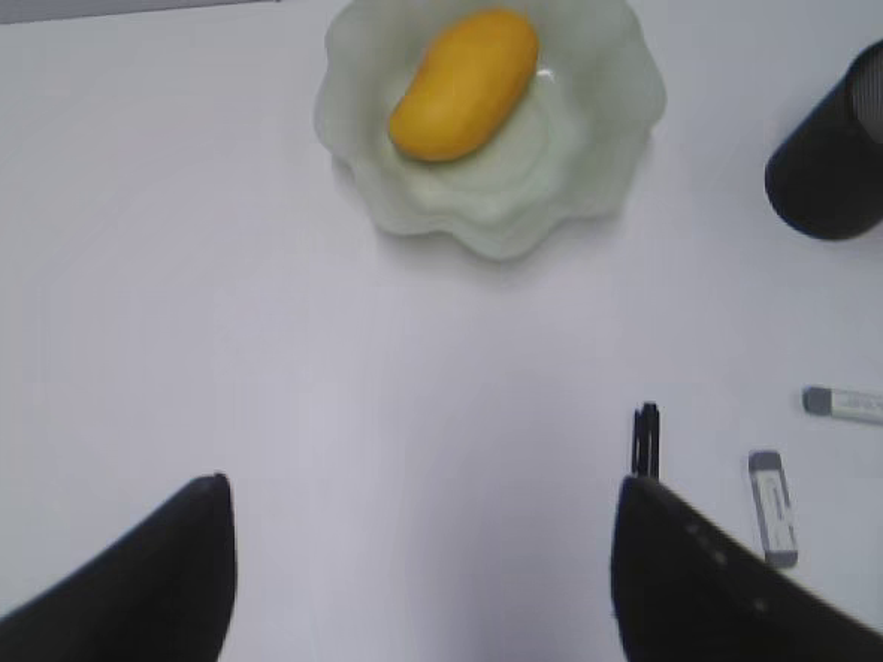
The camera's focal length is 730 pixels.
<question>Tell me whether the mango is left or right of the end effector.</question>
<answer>Right.</answer>
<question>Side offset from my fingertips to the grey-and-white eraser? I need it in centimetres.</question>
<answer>Right: 23.7 cm.</answer>
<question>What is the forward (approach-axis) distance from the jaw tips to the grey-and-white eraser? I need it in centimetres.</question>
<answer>About 29.5 cm.</answer>
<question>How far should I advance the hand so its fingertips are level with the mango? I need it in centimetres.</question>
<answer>About 37.4 cm.</answer>
